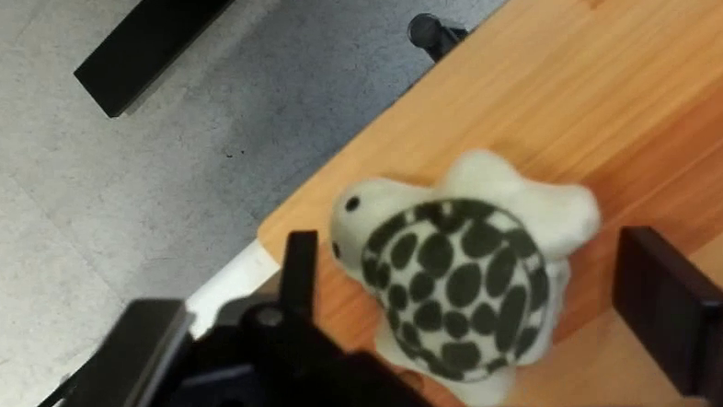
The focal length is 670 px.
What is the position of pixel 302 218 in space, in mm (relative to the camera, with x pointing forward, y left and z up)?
(192, 17, -4)

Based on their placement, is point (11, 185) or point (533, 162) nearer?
point (533, 162)

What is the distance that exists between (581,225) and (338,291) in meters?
0.073

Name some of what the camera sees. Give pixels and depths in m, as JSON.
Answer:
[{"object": "white plush toy", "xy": [457, 280], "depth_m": 0.146}]

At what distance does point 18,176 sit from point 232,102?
328 mm

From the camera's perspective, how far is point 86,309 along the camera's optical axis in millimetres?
920

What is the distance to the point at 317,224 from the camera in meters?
0.190

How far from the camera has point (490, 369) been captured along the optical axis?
15.1 cm

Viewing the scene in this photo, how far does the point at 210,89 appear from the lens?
79.1cm

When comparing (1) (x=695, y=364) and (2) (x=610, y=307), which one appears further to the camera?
(2) (x=610, y=307)

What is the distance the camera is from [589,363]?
182mm

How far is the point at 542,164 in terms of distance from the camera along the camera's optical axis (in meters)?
0.171

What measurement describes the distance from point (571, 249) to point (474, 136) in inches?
1.59

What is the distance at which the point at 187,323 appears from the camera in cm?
11.7

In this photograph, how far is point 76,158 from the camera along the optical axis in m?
0.862

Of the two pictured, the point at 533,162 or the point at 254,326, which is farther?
the point at 533,162

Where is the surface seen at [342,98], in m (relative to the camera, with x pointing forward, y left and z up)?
(0.760, 0.021, 0.118)

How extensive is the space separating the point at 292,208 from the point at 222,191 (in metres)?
0.650
